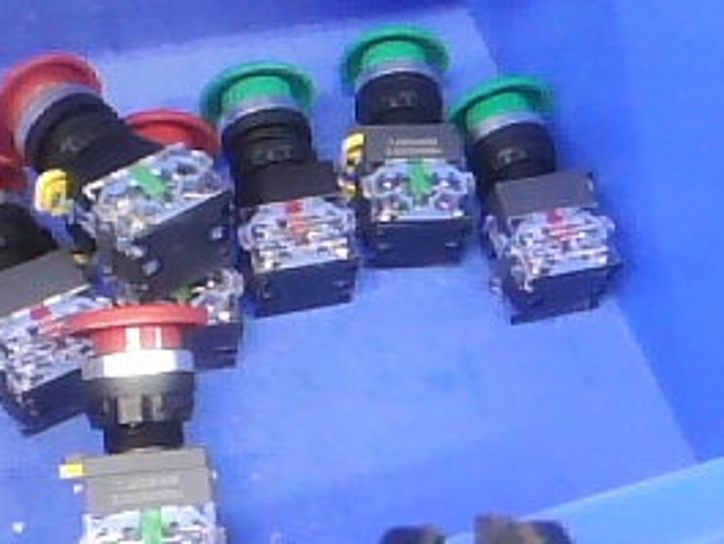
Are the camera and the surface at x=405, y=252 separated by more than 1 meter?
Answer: nope
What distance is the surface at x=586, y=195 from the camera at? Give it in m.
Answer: The surface at x=586, y=195 sits about 0.436 meters away.
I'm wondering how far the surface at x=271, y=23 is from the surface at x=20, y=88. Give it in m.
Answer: The distance is about 0.122 meters.
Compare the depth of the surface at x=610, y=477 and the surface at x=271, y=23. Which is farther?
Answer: The surface at x=271, y=23 is further away.
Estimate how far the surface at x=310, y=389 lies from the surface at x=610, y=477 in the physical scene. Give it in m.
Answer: roughly 0.098 meters
